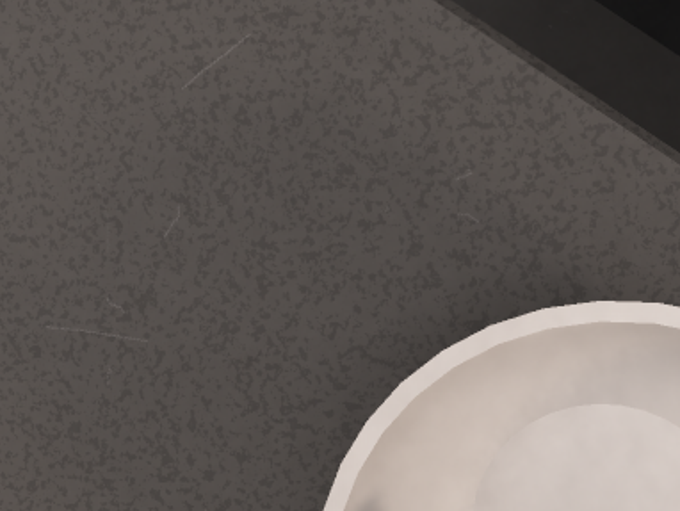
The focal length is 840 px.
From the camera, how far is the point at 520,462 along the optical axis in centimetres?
15.2

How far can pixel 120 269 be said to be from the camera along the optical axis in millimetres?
174

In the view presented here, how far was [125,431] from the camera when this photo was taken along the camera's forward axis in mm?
176

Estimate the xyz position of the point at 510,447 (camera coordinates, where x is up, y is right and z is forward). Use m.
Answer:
(-0.036, 0.032, 0.153)

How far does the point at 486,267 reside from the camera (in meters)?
0.156

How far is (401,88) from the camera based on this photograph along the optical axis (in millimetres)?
158

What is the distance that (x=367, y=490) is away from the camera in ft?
0.449

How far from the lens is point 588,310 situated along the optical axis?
0.118 m

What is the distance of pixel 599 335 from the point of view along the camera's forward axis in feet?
0.434

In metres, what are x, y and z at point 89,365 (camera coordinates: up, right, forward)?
(-0.023, -0.051, 0.177)

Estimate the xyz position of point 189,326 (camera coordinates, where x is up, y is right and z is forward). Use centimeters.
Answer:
(-1.4, -3.0, 17.1)

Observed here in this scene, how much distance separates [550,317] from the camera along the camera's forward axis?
12.0 cm
